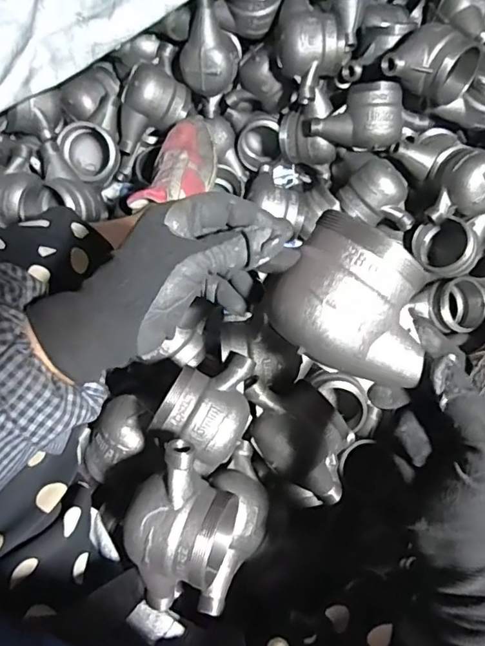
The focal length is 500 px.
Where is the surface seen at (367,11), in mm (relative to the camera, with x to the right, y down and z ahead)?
(187, -464, 750)

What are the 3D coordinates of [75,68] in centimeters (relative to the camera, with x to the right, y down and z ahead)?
(-22.0, -33.5, 66.3)

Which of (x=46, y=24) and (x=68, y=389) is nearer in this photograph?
(x=68, y=389)

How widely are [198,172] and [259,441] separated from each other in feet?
1.193

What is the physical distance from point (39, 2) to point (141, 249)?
1.798ft

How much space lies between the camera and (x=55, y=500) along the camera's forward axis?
1.282 feet

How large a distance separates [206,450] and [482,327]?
457mm

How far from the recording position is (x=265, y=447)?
50.7 cm

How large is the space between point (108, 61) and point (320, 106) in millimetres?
342

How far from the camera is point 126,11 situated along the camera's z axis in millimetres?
639

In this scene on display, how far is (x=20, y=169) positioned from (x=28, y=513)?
488 mm

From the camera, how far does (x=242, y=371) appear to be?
1.637 feet

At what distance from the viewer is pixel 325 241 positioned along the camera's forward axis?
30.4 centimetres

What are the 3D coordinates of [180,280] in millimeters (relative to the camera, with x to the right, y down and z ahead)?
(-35, -24, 282)

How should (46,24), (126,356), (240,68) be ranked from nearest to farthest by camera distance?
(126,356) → (46,24) → (240,68)

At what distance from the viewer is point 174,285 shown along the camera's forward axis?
0.281 metres

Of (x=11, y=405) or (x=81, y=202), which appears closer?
(x=11, y=405)

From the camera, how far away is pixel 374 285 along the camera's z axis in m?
0.291

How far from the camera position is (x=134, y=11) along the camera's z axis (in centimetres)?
63.9

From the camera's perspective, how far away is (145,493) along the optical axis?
41.9 cm

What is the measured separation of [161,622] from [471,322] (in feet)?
1.886

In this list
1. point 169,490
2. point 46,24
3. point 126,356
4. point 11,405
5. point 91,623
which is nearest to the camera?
point 11,405

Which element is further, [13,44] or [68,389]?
[13,44]
